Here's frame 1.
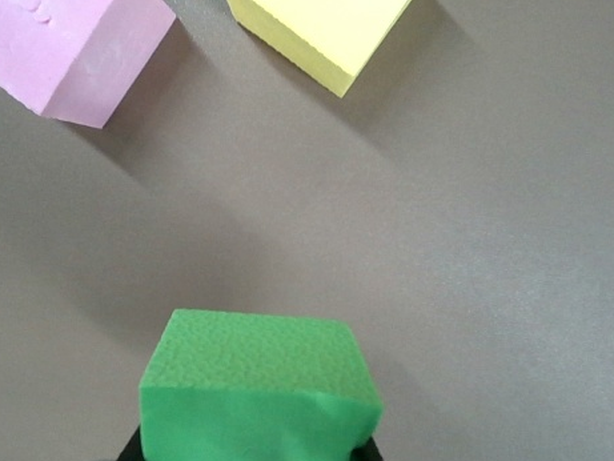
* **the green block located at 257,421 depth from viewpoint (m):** 0.121
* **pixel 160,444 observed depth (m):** 0.121
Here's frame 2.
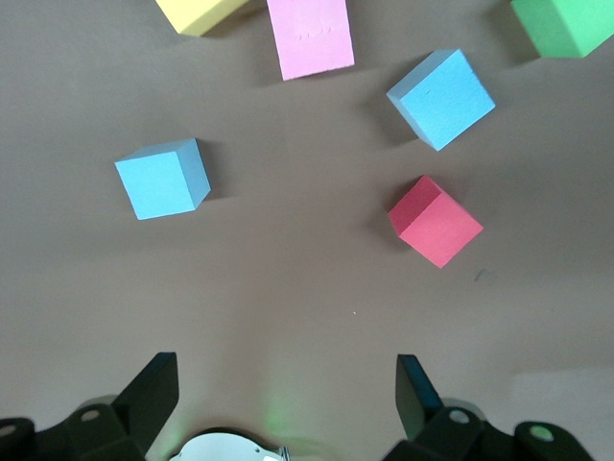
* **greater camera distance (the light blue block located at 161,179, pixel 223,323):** pixel 223,323
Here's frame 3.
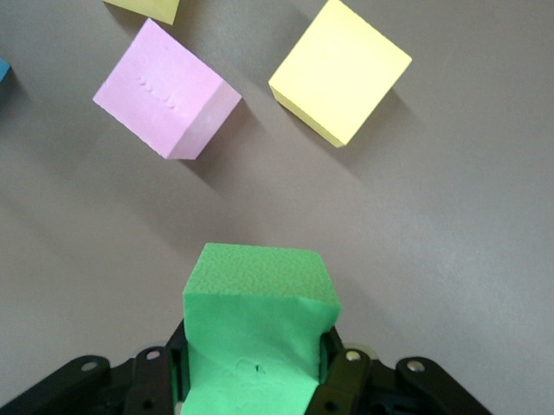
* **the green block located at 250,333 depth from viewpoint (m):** 0.125
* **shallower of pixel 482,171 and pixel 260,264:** pixel 260,264
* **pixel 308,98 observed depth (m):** 0.202
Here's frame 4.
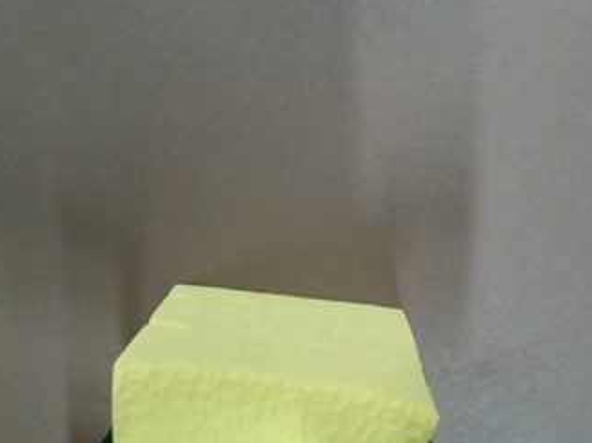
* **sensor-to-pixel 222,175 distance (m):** 0.183
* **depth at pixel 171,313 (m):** 0.158
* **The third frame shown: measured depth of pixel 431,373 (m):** 0.104
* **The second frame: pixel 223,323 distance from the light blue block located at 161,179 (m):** 0.228
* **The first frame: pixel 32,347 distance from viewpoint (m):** 0.256
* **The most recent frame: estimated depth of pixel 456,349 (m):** 0.186
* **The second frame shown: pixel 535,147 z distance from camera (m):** 0.393
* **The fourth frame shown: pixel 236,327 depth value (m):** 0.153
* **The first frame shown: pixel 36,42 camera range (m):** 0.183
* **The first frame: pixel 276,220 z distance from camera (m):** 0.249
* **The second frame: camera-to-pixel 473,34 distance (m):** 0.347
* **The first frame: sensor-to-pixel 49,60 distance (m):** 0.184
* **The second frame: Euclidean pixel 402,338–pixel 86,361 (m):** 0.446
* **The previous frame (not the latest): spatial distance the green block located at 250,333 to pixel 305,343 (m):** 0.022
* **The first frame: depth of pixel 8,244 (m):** 0.250
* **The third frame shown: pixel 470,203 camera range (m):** 0.260
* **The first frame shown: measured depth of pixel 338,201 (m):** 0.248
